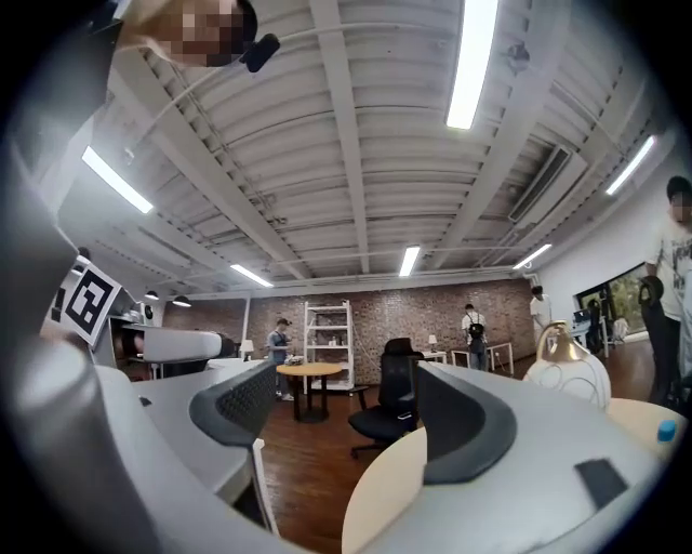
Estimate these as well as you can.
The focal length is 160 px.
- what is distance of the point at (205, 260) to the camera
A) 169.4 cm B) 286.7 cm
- B
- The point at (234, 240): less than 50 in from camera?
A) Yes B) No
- B
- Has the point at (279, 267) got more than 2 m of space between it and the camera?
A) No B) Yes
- B
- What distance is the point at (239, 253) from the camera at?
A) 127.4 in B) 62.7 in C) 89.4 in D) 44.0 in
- A
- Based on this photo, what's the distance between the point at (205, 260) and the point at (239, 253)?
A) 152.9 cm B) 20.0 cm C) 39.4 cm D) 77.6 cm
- D
